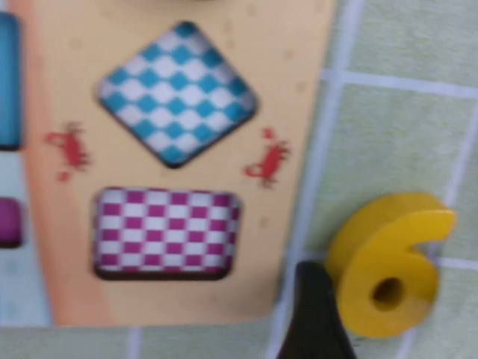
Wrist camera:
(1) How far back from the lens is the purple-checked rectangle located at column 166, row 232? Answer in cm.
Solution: The z-distance from the camera to the purple-checked rectangle located at column 166, row 232 is 11.3 centimetres.
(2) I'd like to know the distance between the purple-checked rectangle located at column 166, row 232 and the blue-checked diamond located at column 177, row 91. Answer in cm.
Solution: Taking depth into account, the purple-checked rectangle located at column 166, row 232 and the blue-checked diamond located at column 177, row 91 are 3.5 centimetres apart.
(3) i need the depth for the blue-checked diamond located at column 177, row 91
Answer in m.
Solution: The range from the camera to the blue-checked diamond located at column 177, row 91 is 0.100 metres.
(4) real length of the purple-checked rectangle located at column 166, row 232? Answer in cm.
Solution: Judging from the image, the purple-checked rectangle located at column 166, row 232 is about 3.5 centimetres long.
